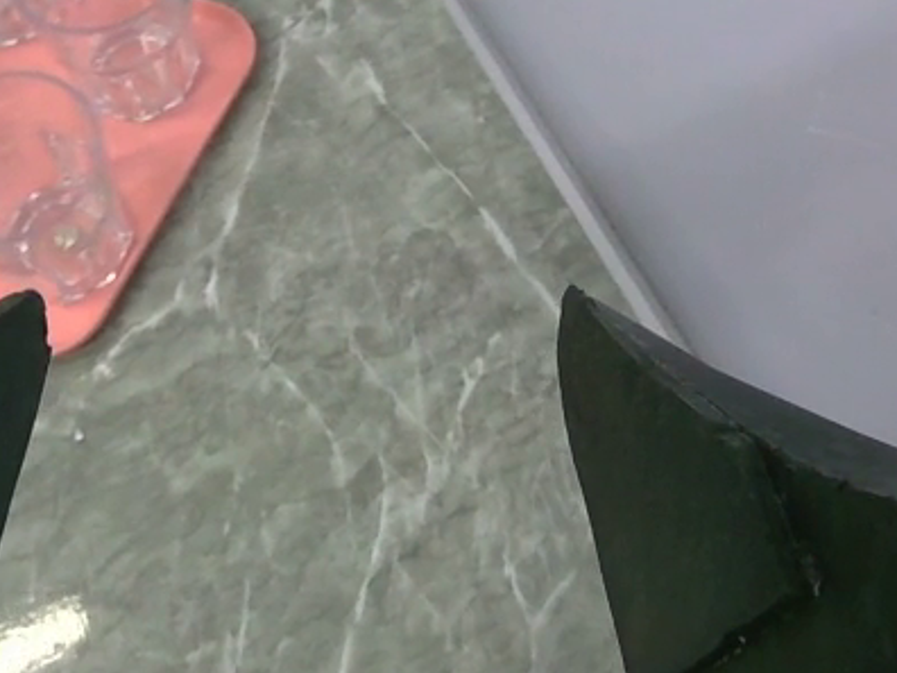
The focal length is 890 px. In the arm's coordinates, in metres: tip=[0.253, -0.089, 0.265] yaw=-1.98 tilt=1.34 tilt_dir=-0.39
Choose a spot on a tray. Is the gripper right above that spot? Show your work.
Tray: at (216, 48)
Where the gripper would land: (356, 524)
Error right in the picture: about -0.076 m
Error up in the picture: about 0.250 m
Picture right, in the arm's axes = (cos(yaw), sin(yaw)) = (cos(-1.98), sin(-1.98)) = (-0.398, -0.917)
Picture up, in the arm's axes = (-sin(yaw), cos(yaw)) = (0.917, -0.398)
Move = error right * picture right + error up * picture up = -0.076 * (-0.398, -0.917) + 0.250 * (0.917, -0.398) = (0.259, -0.030) m
New position = tip + move = (0.253, -0.089) + (0.259, -0.030) = (0.512, -0.119) m
Length of the move = sqrt(0.259^2 + (-0.030)^2) = 0.261 m
Lined up (within 0.02 m)? 0.261 >= 0.02, so no
